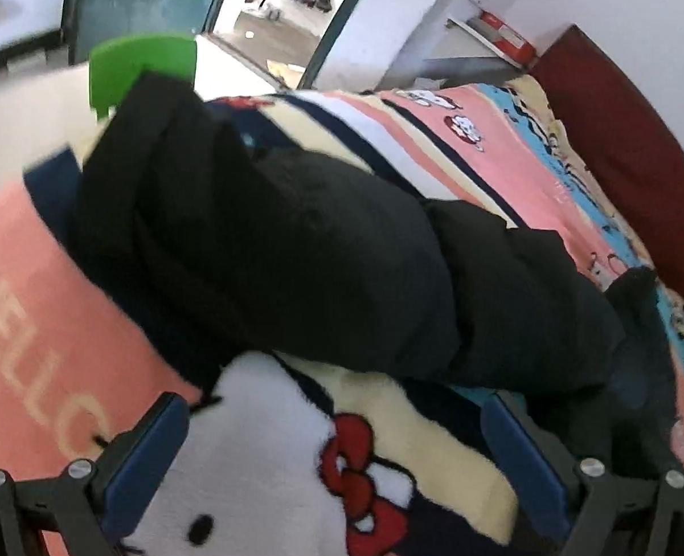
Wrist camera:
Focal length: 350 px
Point to a green plastic chair, then give the depth in millimeters.
(142, 65), 497 millimetres
ok so the point at (470, 61) and the point at (253, 520), which one is further away from the camera in this shot
The point at (470, 61).
